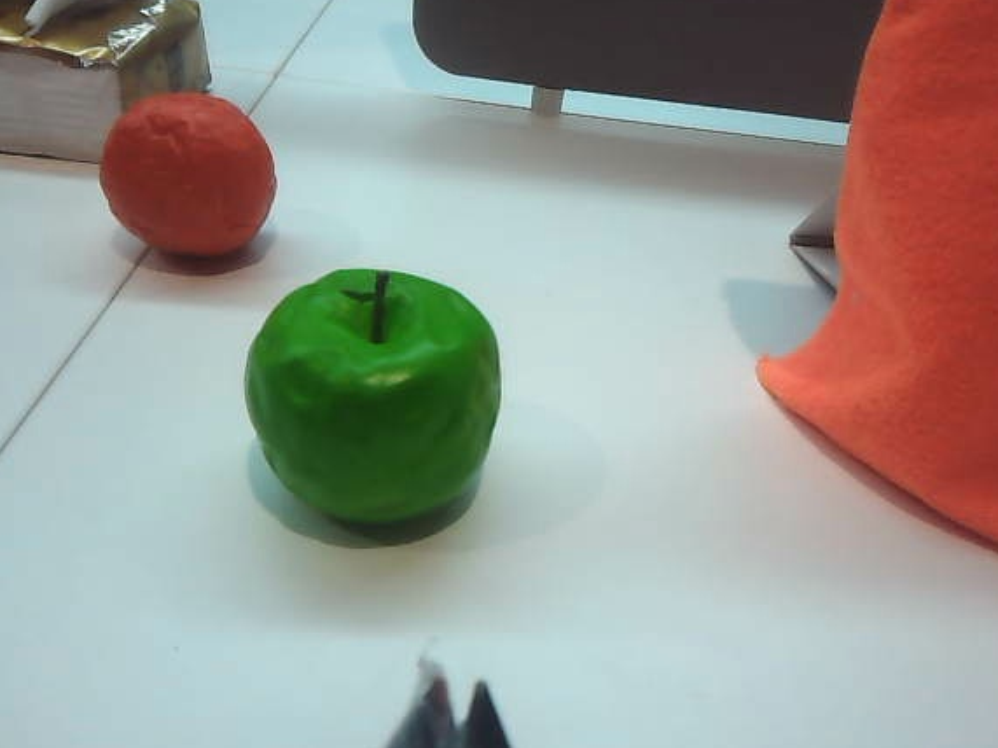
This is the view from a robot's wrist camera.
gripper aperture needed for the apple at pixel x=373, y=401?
78 millimetres
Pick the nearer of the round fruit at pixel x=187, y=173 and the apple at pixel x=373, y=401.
The apple
